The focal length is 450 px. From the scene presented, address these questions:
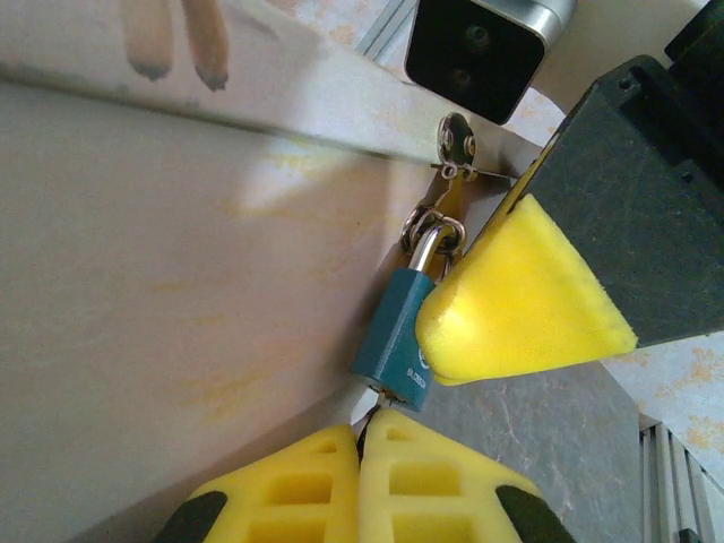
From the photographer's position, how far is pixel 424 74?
0.514ft

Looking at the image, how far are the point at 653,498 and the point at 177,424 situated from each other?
55.4 centimetres

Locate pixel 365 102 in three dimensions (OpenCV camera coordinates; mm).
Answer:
(2, -29, 76)

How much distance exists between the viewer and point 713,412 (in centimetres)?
58.4

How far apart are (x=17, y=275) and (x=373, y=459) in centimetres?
5.5

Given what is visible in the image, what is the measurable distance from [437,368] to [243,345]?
0.132 ft

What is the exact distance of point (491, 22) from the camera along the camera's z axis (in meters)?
0.129

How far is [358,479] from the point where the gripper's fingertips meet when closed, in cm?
2.6

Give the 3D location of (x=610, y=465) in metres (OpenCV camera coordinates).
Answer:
(0.246, 0.187, 0.426)

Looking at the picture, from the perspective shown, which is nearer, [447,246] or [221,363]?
[221,363]

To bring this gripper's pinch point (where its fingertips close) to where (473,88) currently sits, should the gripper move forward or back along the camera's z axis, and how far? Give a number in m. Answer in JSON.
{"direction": "forward", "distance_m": 0.058}

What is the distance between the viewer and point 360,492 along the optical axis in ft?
0.208

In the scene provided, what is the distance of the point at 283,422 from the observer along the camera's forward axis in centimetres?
7.9

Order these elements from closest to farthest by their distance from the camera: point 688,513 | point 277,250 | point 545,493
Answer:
point 277,250
point 545,493
point 688,513

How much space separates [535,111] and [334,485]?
695 mm

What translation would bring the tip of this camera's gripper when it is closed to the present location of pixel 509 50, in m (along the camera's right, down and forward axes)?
(0.045, -0.101, 0.039)

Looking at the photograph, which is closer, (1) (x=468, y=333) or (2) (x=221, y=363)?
(2) (x=221, y=363)

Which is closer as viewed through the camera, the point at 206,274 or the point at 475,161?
the point at 206,274

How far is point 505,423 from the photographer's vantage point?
35.4 cm

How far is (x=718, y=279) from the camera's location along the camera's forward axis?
82 mm

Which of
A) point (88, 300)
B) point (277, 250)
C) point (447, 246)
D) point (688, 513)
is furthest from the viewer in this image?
point (688, 513)

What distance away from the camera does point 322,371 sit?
0.278ft

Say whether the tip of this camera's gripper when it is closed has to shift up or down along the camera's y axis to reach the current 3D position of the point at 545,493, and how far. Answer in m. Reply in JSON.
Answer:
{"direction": "down", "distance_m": 0.130}

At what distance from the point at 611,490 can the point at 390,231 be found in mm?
428

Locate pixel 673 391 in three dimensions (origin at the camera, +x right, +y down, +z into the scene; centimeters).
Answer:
(43.5, 16.4, 60.4)

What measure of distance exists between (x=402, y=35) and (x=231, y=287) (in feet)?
2.574

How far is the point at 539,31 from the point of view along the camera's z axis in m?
0.123
